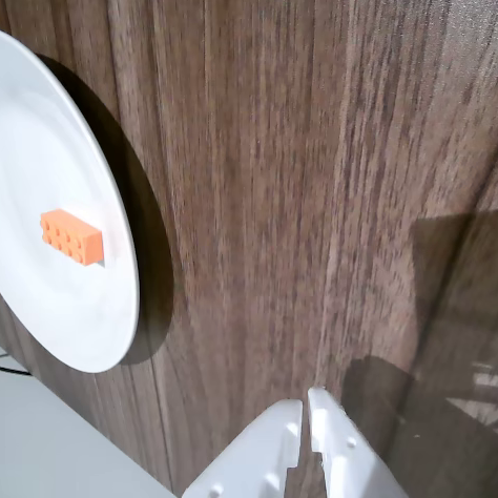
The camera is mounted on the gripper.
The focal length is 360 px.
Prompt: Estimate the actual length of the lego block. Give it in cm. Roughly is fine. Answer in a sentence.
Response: At its longest, the lego block measures roughly 4 centimeters.

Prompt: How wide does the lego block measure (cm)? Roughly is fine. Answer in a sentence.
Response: From the image, the width of the lego block is estimated at 2 centimeters.

